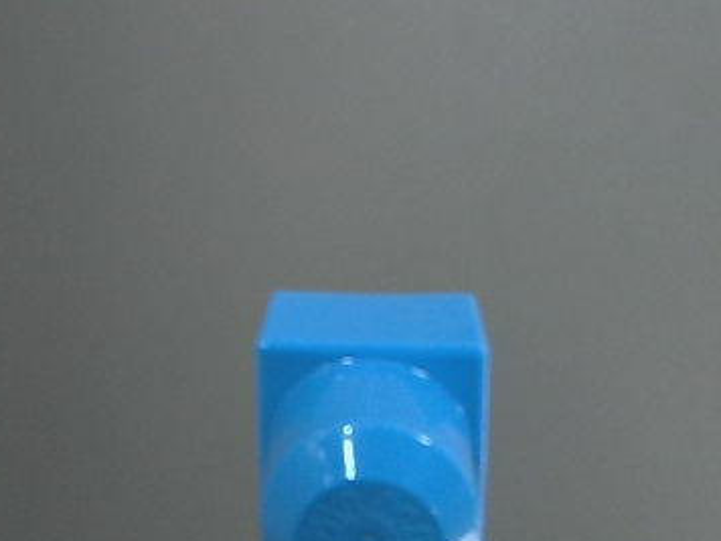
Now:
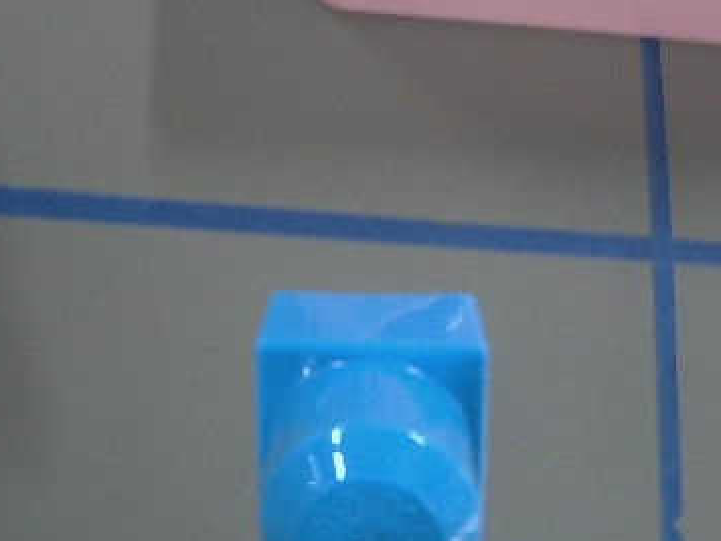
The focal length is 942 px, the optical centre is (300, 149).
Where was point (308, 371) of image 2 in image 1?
moved
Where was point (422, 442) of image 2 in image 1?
moved
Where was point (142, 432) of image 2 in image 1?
out of view
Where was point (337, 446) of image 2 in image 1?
moved
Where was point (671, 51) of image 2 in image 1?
out of view
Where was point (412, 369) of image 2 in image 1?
moved
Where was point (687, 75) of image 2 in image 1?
out of view
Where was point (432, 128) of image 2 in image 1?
out of view
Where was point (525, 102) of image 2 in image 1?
out of view
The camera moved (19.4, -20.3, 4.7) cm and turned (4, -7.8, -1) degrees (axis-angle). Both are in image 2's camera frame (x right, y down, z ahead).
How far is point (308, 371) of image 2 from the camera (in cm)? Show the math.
Same point in image 1: it moved, so can't triangulate
Depth ≈ 14.2 cm
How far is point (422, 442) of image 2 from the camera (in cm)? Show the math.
Same point in image 1: it moved, so can't triangulate
Depth ≈ 13.0 cm
